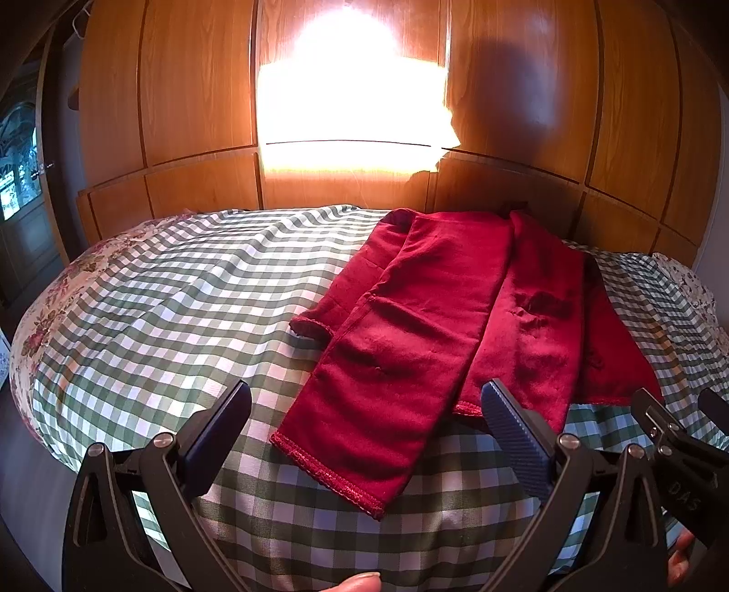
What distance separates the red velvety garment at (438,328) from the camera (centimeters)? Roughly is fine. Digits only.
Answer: 23
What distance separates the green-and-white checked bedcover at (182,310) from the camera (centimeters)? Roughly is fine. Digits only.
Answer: 30
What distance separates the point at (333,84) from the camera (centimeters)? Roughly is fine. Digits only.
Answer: 44
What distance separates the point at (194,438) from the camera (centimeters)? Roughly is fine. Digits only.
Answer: 7
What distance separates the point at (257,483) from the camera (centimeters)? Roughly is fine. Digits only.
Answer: 15
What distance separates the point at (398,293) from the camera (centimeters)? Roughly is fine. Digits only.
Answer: 29
